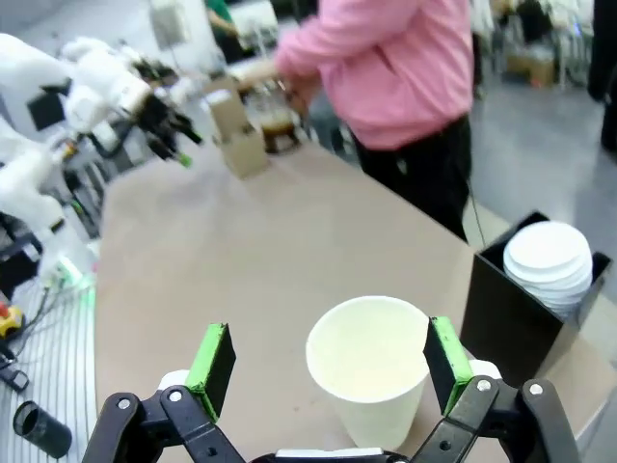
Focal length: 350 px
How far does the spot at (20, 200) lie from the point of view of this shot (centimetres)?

67.3 centimetres

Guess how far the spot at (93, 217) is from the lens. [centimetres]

219.9 centimetres

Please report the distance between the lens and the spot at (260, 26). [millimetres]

4479 millimetres

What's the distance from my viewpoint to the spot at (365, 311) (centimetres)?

25.9 centimetres

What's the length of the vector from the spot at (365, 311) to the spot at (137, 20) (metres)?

6.573 metres

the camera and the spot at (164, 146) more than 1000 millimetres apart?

no

